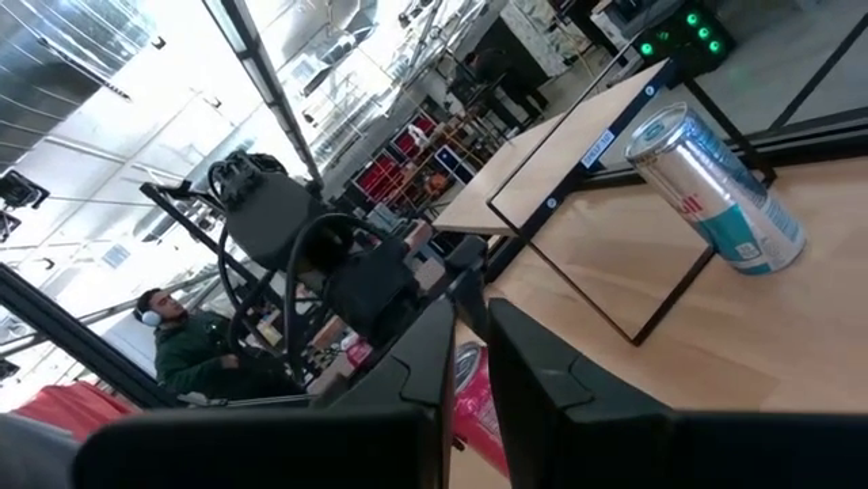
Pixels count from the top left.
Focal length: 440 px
What's the left-right, up-down, front-back correction to get the jaws on the red aluminium can near 475,425 (cm)? Answer: right by 1.6, down by 15.1, forward by 12.6
Is the blue-and-silver can near 680,155 positioned to the left or right of the gripper in this frame? Answer: right
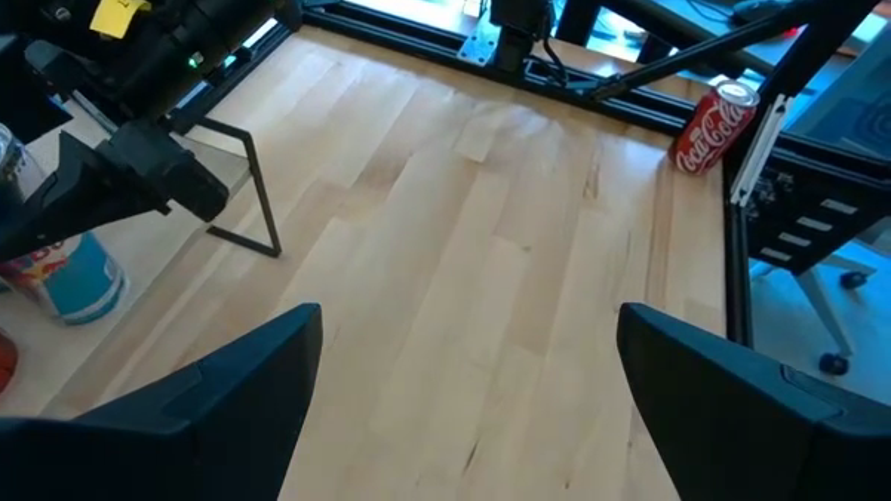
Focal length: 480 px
Is the blue-and-silver can near 68,277 positioned to the left or right of the gripper in this frame? Answer: left
